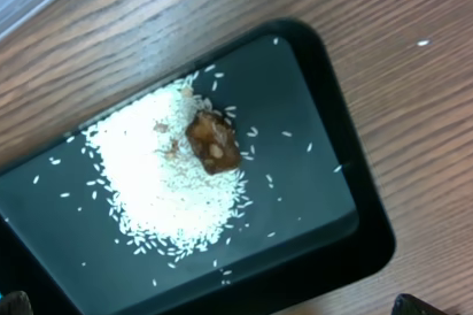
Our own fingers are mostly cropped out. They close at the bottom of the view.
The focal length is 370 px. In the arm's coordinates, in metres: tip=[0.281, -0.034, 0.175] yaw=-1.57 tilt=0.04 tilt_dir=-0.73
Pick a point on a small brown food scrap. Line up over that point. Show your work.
Small brown food scrap: pixel (210, 133)
Going straight down, the gripper lands at: (204, 134)
Gap right in the picture: about 0.004 m
Gap up in the picture: about 0.001 m
Picture right, in the arm's axes = (cos(yaw), sin(yaw)) = (cos(-1.57), sin(-1.57)) = (0.001, -1.000)
Picture up, in the arm's axes = (-sin(yaw), cos(yaw)) = (1.000, 0.001)
Move = gap right * picture right + gap up * picture up = 0.004 * (0.001, -1.000) + 0.001 * (1.000, 0.001) = (0.001, -0.004) m
New position = tip + move = (0.281, -0.034) + (0.001, -0.004) = (0.282, -0.038) m
Length of the move = sqrt(0.001^2 + (-0.004)^2) = 0.004 m
Lined up before moving (within 0.02 m)? 0.004 < 0.02, so yes
